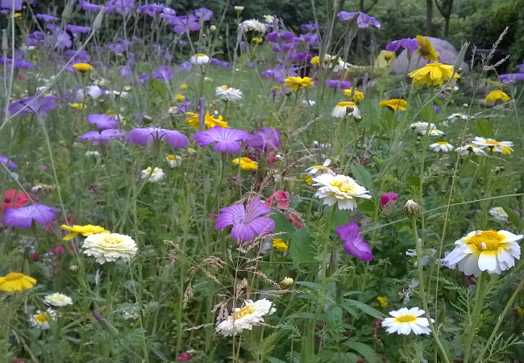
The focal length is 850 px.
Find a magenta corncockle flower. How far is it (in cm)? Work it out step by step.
Location: (246, 220)
Endpoints: (216, 221), (272, 220)
Size in pixels = √((272 - 216)² + (221 - 220)²) = 56 px
Real size ≈ 4.6 cm
Distance = focal length × real size / size in pixels = 850 × 4.6 / 56 = 69.8 cm
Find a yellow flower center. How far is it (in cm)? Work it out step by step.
Location: (485, 240)
Endpoints: (466, 241), (503, 239)
Size in pixels = √((503 - 466)² + (241 - 239)²) = 37 px
Real size ≈ 2.7 cm
Distance = focal length × real size / size in pixels = 850 × 2.7 / 37 = 62.0 cm
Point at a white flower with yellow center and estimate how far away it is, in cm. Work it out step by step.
Location: (484, 252)
Endpoints: (442, 260), (519, 246)
Size in pixels = √((519 - 442)² + (260 - 246)²) = 78 px
Real size ≈ 5.6 cm
Distance = focal length × real size / size in pixels = 850 × 5.6 / 78 = 61.0 cm
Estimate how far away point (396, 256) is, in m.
0.89
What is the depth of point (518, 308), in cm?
80.5
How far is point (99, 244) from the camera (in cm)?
67.0
